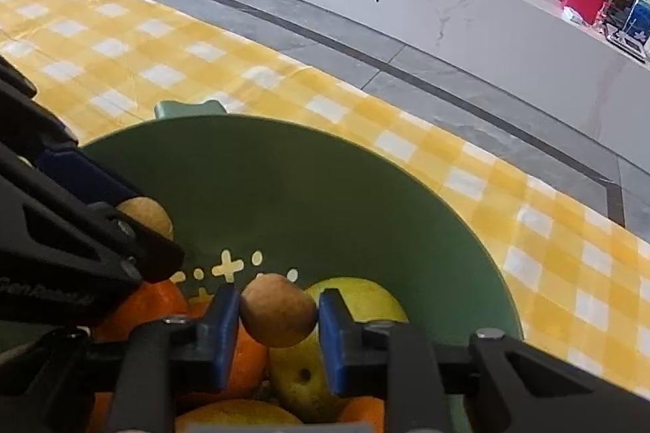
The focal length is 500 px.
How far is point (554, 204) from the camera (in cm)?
35.8
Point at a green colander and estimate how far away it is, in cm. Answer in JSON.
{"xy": [255, 194], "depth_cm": 23.9}
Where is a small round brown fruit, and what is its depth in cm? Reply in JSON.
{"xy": [278, 314], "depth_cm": 13.8}
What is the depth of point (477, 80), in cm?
142.4
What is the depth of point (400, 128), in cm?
39.0
